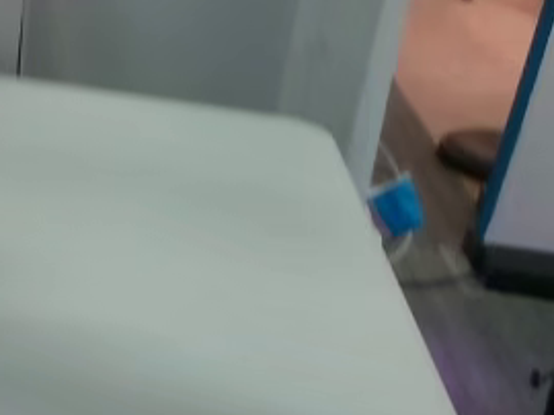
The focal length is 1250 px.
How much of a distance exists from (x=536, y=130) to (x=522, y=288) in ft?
0.965

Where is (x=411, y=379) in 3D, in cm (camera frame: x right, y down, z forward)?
(5.2, 6.7, 49.4)

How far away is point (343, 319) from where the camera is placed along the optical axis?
0.532 m

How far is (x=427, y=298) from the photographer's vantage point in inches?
90.69

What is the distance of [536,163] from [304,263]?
6.322ft

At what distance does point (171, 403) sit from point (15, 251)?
0.133 m

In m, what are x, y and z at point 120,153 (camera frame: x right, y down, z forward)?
(-0.084, -0.030, 0.676)

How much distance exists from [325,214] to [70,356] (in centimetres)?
21.9

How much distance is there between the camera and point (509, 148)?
2440 millimetres

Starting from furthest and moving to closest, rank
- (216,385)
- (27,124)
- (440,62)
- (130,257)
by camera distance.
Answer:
(440,62) → (27,124) → (130,257) → (216,385)

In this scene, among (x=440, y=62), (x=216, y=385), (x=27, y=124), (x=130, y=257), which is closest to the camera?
(x=216, y=385)

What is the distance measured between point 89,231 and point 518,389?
1564mm

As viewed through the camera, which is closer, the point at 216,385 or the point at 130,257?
the point at 216,385

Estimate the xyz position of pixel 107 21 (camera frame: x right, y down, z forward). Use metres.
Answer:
(-0.110, -0.121, 0.817)

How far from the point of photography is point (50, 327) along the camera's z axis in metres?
0.474

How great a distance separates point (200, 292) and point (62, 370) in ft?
0.322

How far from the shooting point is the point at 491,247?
8.192 ft

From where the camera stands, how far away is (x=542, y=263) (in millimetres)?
2472

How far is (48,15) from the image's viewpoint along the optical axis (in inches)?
31.83

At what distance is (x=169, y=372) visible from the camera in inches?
18.09

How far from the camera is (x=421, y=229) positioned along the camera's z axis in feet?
8.618

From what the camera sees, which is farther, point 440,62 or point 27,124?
point 440,62
